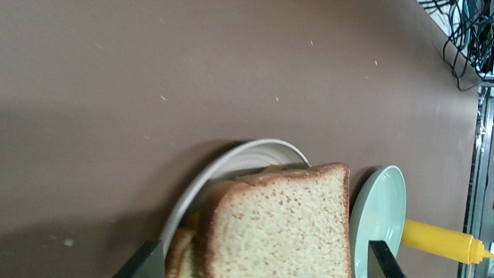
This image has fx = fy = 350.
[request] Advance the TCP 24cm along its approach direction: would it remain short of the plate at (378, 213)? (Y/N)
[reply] Y
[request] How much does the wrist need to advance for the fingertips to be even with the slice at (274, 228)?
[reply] Approx. 10.2cm.
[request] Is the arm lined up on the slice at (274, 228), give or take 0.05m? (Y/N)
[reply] Y
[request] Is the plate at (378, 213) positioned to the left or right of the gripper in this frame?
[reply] It's right for the plate at (378, 213).
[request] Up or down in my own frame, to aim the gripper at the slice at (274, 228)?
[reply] In the tool frame, the vertical direction toward the slice at (274, 228) is down.
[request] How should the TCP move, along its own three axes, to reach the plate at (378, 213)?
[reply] The gripper should go 15.5cm right, 13.0cm down and 39.1cm forward.
